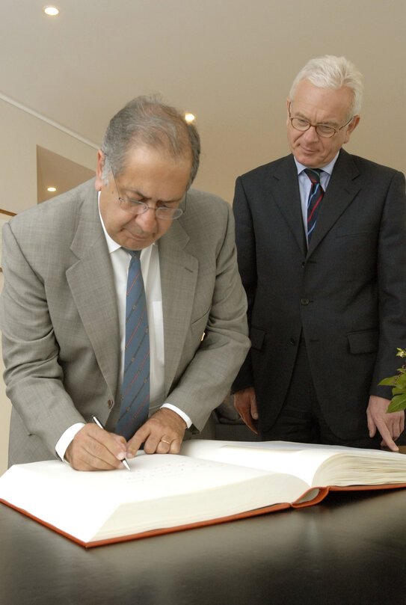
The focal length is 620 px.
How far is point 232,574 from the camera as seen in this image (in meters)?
0.69

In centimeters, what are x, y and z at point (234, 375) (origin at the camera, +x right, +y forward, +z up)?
(8, 154, -18)

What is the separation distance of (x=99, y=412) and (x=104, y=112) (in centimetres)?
524

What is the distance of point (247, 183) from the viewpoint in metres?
2.15

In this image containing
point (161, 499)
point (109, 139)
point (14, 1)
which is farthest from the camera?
point (14, 1)

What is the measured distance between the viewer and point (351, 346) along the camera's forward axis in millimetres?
1953

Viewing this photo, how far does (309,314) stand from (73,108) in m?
4.76

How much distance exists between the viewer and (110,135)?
4.35 feet

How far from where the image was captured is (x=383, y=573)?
696mm

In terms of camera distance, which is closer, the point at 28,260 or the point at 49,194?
the point at 28,260

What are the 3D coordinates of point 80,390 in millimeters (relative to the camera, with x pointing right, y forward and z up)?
(-282, 1435, -203)

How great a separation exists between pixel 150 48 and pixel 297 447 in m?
4.40

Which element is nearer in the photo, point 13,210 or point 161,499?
point 161,499

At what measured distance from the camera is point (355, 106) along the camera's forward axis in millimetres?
1988

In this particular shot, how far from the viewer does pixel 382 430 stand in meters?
1.86

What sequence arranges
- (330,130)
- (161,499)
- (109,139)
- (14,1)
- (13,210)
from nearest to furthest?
1. (161,499)
2. (109,139)
3. (330,130)
4. (14,1)
5. (13,210)

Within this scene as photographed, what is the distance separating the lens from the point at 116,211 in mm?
1339

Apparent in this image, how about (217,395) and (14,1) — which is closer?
(217,395)

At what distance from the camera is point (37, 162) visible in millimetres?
6438

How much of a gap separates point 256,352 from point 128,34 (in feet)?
11.6

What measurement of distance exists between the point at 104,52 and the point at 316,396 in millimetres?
3975

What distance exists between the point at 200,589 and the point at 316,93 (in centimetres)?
161

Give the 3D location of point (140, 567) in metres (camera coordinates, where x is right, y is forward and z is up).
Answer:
(-0.07, 0.71, -0.30)
